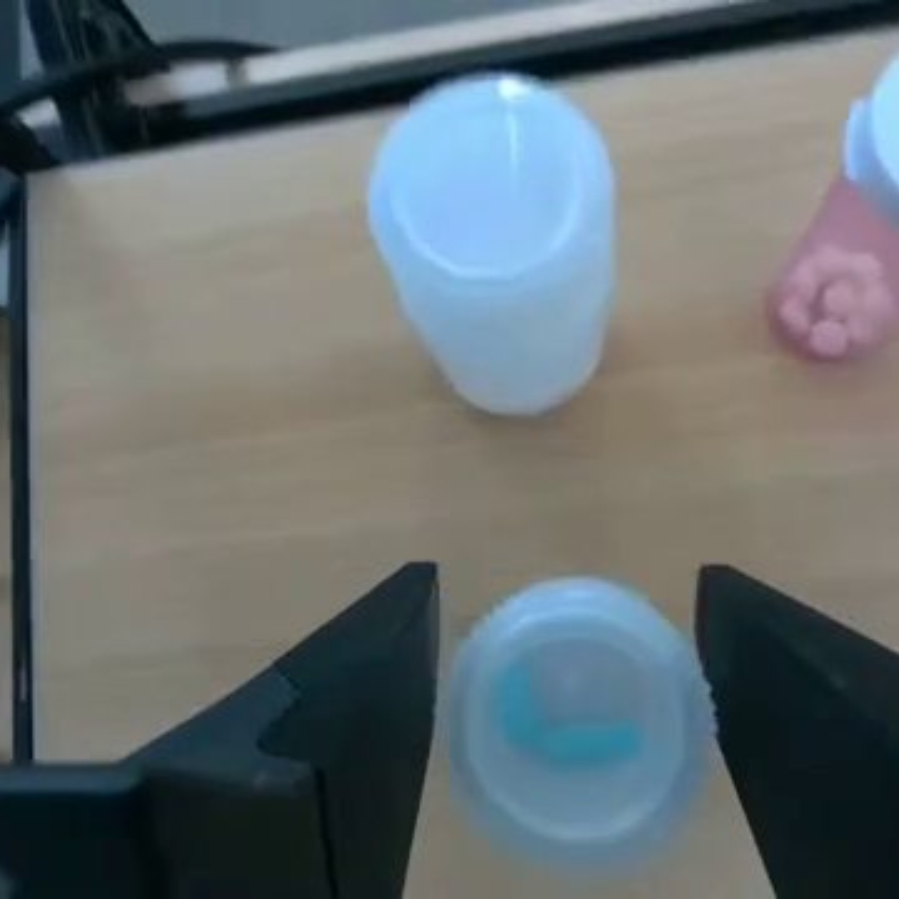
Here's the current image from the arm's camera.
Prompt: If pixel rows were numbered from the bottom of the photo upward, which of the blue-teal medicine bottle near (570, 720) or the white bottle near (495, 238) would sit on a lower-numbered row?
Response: The blue-teal medicine bottle.

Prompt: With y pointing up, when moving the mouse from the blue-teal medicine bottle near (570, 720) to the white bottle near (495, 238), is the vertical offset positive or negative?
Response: Positive.

